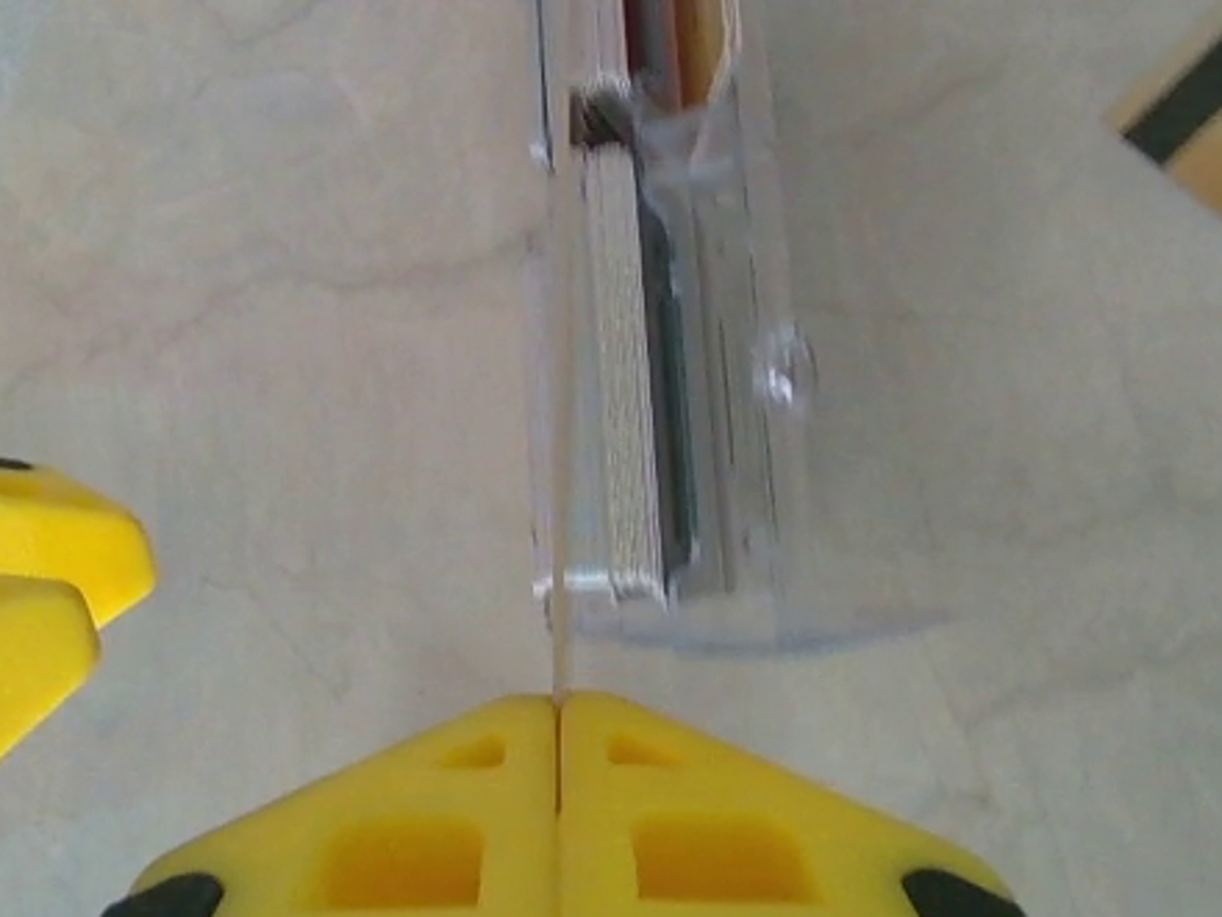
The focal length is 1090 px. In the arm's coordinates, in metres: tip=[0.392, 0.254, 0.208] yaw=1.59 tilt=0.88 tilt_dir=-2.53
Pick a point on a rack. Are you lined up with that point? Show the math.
Rack: at (734, 232)
Where the gripper would land, going straight down: (1026, 656)
Gap right in the image ≈ -0.025 m
Gap up in the image ≈ 0.082 m
Image right, in the arm's axes = (cos(yaw), sin(yaw)) = (cos(1.59), sin(1.59)) = (-0.019, 1.000)
Image up, in the arm's axes = (-sin(yaw), cos(yaw)) = (-1.000, -0.019)
Move = gap right × image right + gap up × image up = -0.025 × (-0.019, 1.000) + 0.082 × (-1.000, -0.019) = (-0.082, -0.027) m
New position = tip + move = (0.392, 0.254) + (-0.082, -0.027) = (0.310, 0.227) m
Length of the move = √((-0.082)² + (-0.027)²) = 0.086 m
Lined up (within 0.02 m)? 0.086 ≥ 0.02, so no
